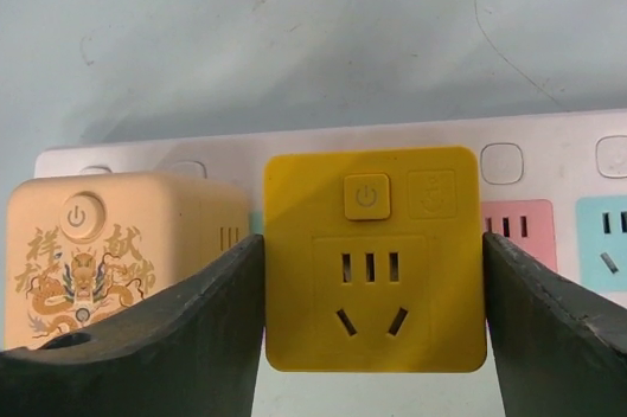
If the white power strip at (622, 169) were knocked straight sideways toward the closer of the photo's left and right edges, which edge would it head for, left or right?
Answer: right
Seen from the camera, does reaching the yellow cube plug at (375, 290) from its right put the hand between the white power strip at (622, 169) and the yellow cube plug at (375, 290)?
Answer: yes
